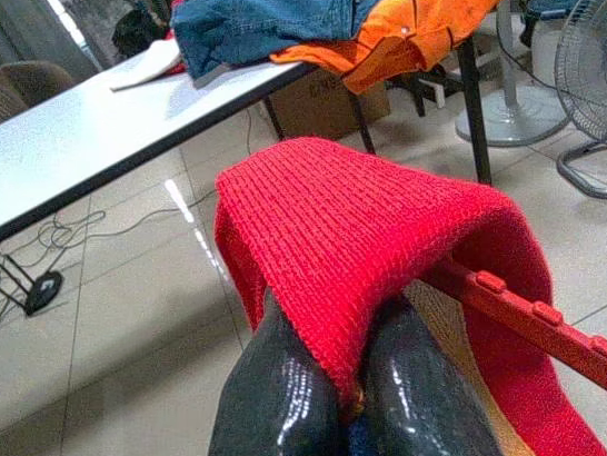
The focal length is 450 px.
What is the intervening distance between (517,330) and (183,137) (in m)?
0.630

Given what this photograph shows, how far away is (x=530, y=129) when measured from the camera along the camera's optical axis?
134.8 centimetres

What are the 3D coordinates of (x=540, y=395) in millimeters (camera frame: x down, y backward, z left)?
(43, -117, -62)

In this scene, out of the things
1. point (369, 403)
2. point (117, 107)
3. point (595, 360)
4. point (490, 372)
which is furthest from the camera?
point (117, 107)

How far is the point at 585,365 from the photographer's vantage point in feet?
0.275

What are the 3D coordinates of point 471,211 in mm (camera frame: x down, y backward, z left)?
(-3, -79, -29)

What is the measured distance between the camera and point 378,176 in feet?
0.288

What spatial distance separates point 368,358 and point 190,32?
29.60 inches

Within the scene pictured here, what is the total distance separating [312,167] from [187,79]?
2.603 feet

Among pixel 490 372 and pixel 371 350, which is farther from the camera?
pixel 490 372

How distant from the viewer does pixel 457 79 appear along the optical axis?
92.0cm

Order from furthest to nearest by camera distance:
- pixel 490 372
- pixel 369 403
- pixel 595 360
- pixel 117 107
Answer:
pixel 117 107 → pixel 490 372 → pixel 595 360 → pixel 369 403

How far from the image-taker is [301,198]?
0.276 ft

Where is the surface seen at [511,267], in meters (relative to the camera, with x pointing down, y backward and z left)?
(0.009, -0.101, -0.046)

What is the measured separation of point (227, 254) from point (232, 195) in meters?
0.021

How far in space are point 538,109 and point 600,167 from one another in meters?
0.293

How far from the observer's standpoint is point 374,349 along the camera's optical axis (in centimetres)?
6.5

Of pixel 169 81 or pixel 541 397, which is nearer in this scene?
pixel 541 397

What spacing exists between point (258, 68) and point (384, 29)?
208 mm

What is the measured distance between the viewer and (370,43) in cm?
70.6

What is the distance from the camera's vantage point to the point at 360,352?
62mm

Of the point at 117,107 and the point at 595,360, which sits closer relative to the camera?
the point at 595,360

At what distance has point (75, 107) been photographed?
3.081 ft
